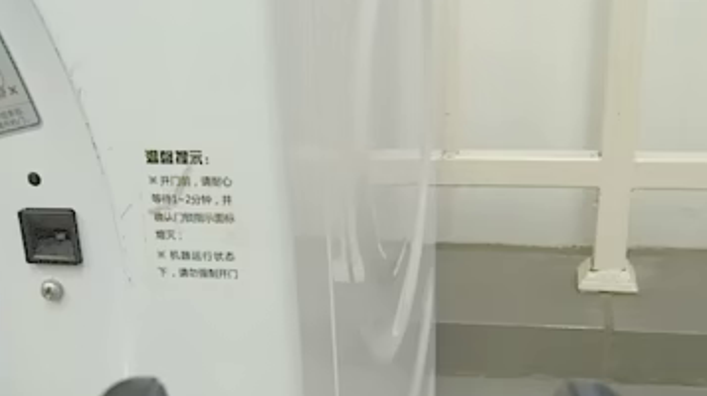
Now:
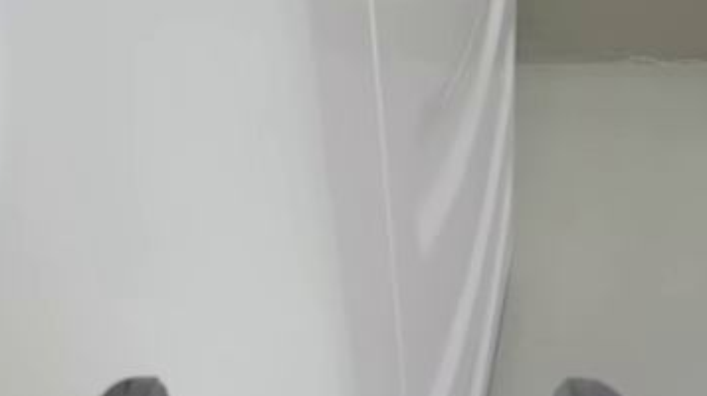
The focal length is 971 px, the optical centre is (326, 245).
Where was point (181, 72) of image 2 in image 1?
out of view
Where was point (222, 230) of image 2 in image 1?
out of view
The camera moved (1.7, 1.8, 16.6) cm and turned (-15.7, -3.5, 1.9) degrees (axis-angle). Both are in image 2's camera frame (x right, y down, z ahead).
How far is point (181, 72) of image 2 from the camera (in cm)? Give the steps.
Match in image 1: out of view, so can't triangulate
Estimated depth ≈ 19.7 cm
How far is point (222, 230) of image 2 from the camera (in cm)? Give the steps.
Match in image 1: out of view, so can't triangulate
Estimated depth ≈ 22.2 cm
